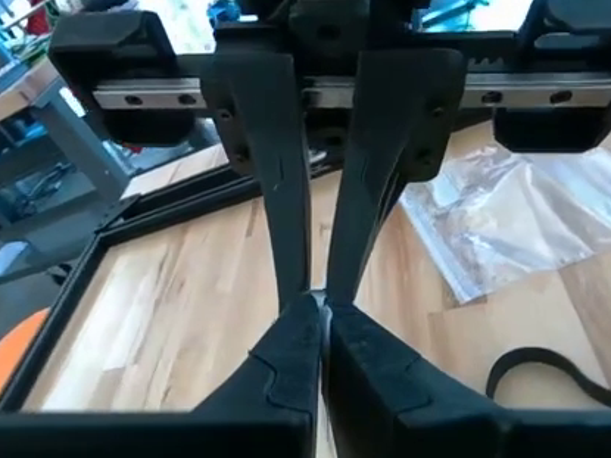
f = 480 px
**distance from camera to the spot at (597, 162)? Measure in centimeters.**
37.9 cm

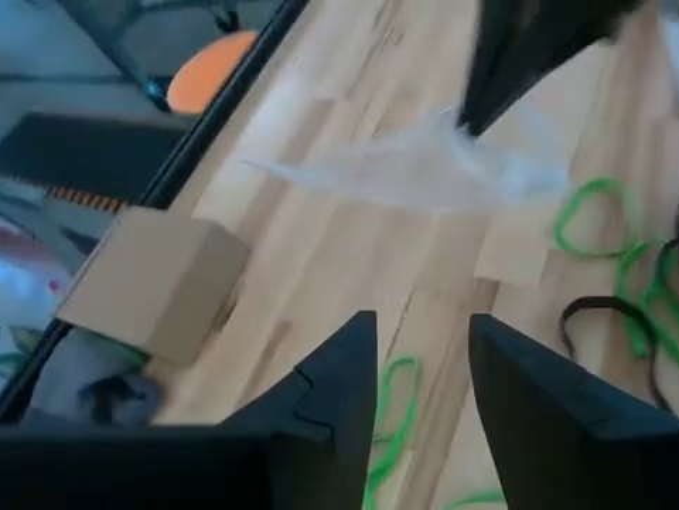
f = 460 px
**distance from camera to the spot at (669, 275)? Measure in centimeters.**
25.5 cm

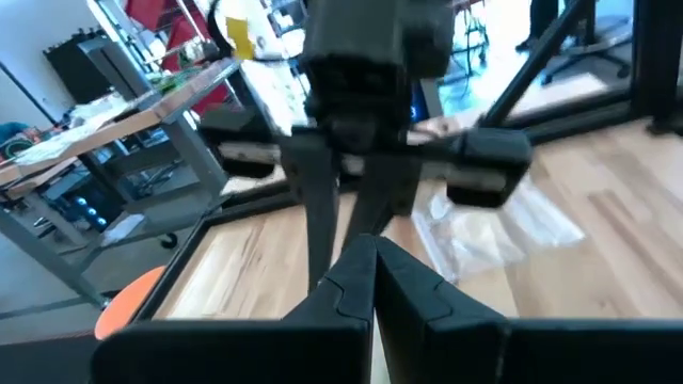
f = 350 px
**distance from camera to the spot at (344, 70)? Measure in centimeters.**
16.3 cm

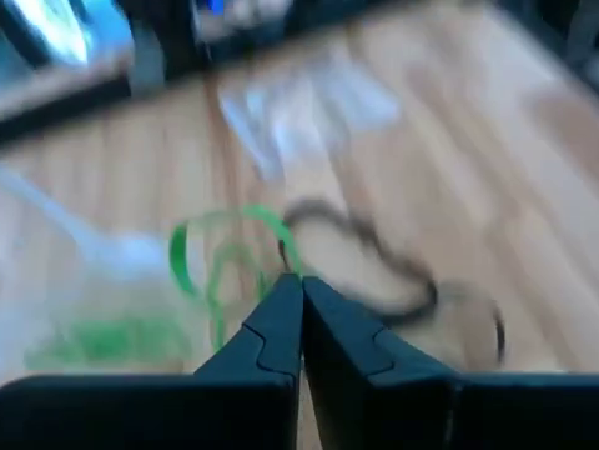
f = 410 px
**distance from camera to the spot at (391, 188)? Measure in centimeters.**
36.2 cm

